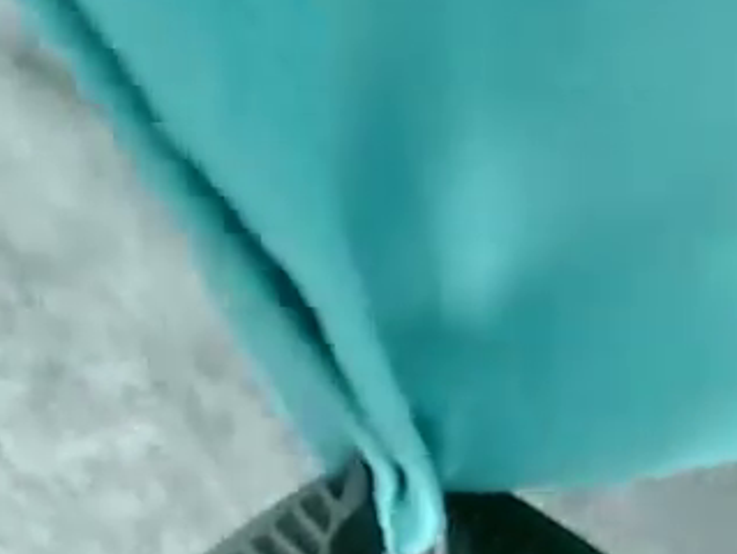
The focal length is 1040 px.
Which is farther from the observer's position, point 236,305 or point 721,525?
point 721,525

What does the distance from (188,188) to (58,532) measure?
6.2 centimetres

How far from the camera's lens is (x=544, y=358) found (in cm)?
12.0

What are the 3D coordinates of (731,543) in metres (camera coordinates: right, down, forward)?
(0.056, 0.042, 0.157)

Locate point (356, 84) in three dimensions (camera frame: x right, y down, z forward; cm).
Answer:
(-0.1, -1.8, 10.0)

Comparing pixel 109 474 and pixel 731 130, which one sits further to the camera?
pixel 109 474

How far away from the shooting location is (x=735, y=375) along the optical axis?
124mm

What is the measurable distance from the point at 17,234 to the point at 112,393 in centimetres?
2.5

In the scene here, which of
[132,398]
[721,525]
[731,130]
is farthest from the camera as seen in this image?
[721,525]

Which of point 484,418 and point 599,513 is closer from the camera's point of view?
point 484,418

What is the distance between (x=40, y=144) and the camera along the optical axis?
108 mm

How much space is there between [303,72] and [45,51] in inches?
0.94

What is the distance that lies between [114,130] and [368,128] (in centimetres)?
2.5

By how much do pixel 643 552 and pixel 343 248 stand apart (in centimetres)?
7.9

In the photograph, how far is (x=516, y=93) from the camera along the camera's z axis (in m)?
0.10

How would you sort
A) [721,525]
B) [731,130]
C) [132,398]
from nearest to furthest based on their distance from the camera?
[731,130] → [132,398] → [721,525]

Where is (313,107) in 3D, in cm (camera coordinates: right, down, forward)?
(-0.5, -1.6, 10.2)

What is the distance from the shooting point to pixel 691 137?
10.6 cm

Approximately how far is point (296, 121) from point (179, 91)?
1.1 cm

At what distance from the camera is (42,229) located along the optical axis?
0.12m

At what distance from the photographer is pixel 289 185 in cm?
10.5

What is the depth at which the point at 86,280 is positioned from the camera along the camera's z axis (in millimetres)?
119

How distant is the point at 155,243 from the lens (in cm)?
11.6
